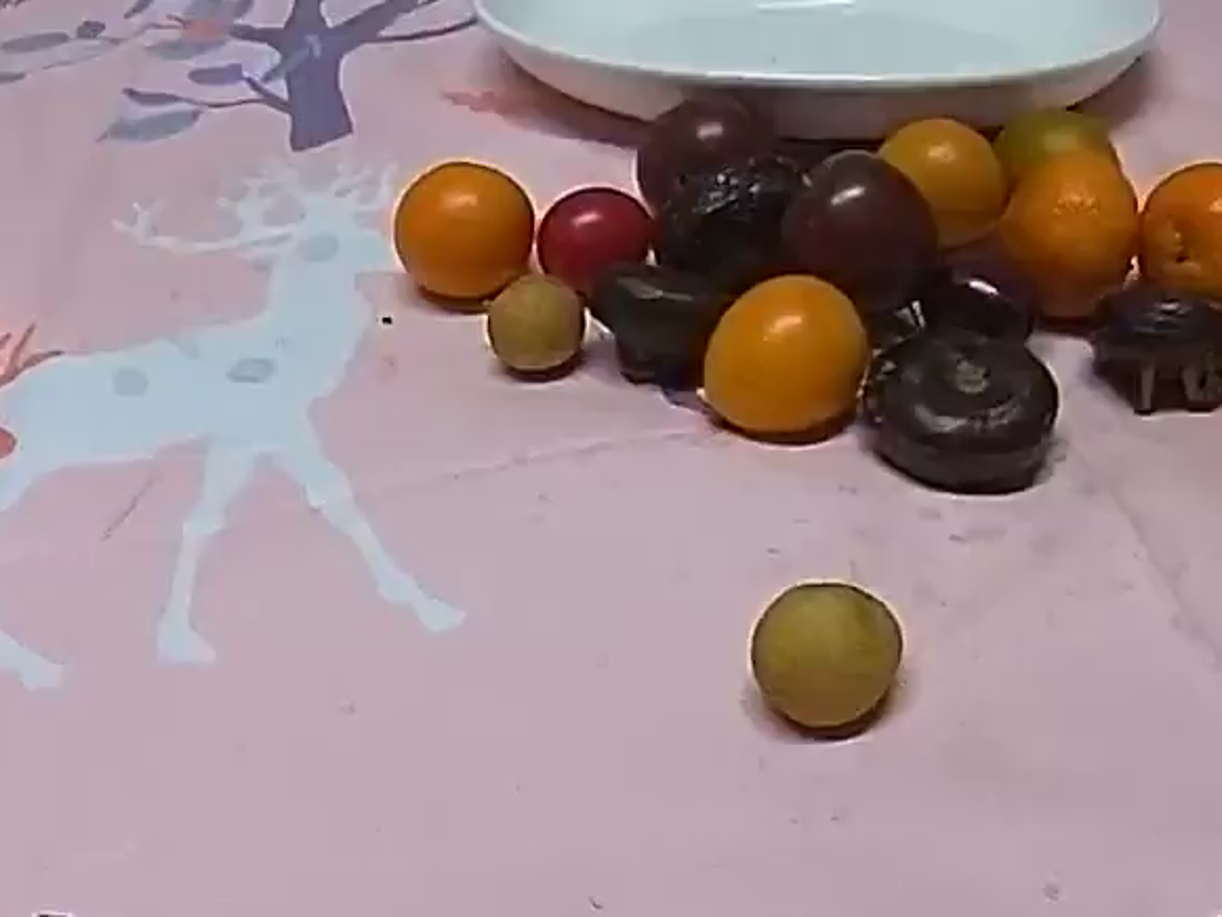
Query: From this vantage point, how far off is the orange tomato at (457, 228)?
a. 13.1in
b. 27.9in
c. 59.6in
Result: a
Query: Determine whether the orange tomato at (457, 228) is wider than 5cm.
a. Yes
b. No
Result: b
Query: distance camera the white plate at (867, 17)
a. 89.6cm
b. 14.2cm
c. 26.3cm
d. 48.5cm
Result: d
